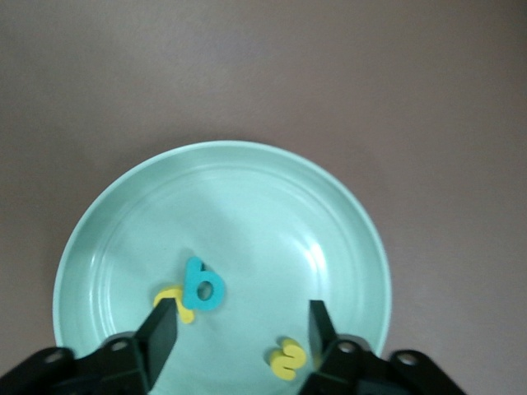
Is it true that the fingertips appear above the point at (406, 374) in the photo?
yes
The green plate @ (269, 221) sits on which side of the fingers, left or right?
right
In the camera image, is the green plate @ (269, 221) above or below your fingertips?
above
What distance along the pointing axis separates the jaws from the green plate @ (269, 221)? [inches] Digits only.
1.9
